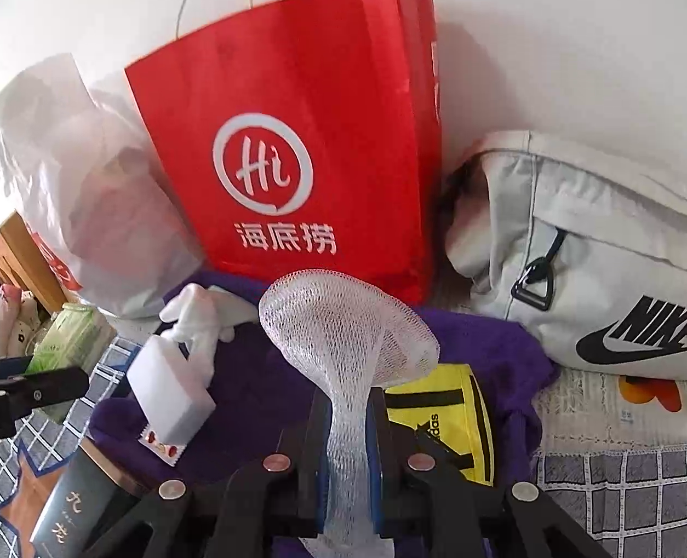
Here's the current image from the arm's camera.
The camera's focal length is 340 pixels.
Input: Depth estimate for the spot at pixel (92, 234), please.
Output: Approximately 26.3 cm.
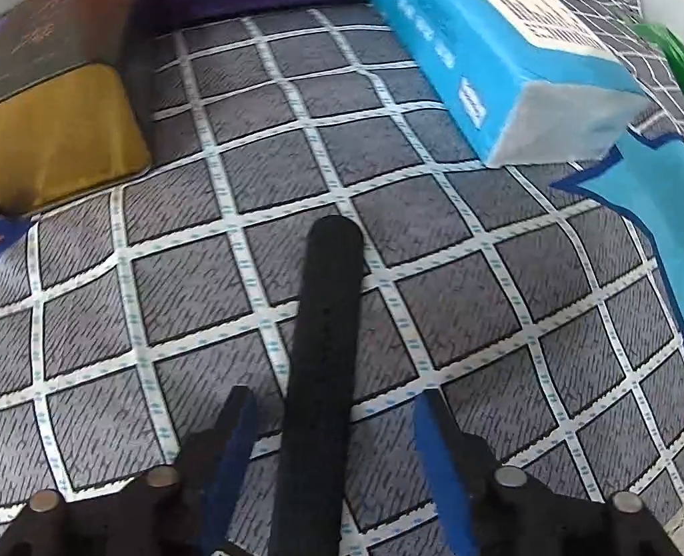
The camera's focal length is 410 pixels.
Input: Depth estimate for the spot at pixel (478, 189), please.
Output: Approximately 16.5 cm.
